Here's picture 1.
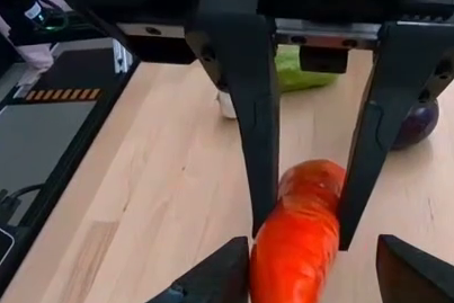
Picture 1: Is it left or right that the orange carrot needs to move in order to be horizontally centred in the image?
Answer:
left
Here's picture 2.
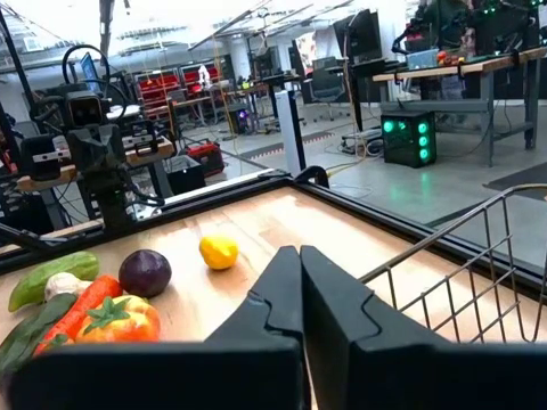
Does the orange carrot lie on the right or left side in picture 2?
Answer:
left
